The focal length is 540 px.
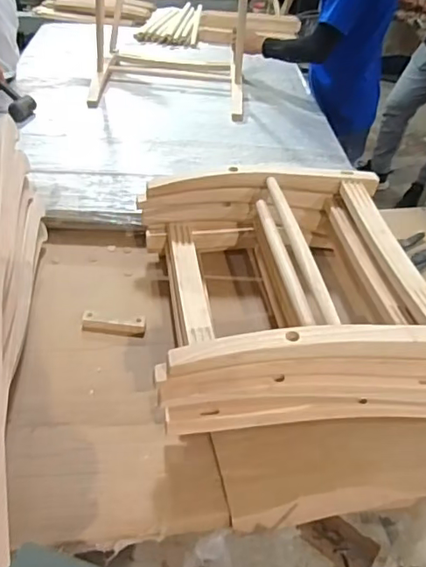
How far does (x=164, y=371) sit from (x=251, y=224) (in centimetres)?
48.9

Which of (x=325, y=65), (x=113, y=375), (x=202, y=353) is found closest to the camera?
(x=202, y=353)

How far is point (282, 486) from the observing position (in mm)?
823

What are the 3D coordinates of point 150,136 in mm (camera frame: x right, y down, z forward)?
(-178, -422, 1528)

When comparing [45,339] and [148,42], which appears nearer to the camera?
[45,339]

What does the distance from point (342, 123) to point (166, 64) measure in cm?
70.0

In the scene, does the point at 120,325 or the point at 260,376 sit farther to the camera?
the point at 120,325

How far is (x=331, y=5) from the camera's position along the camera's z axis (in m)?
1.591

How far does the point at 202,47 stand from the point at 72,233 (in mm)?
1400

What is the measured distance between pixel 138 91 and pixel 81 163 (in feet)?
2.019

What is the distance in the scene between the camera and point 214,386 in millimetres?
739

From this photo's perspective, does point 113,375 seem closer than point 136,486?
No

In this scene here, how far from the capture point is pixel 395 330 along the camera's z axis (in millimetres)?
744

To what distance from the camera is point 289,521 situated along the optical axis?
761mm

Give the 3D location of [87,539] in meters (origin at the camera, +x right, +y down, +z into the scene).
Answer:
(-0.164, 0.335, 0.711)

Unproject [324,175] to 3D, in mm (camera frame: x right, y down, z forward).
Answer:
(221, -216, 1082)

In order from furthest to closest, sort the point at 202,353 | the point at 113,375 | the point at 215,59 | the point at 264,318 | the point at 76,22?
the point at 76,22 → the point at 215,59 → the point at 264,318 → the point at 113,375 → the point at 202,353

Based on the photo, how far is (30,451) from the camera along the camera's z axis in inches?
31.37

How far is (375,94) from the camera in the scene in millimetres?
1862

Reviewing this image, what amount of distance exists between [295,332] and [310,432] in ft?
0.700

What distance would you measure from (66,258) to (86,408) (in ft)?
1.303

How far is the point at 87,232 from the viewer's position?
1224mm

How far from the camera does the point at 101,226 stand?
124.8cm
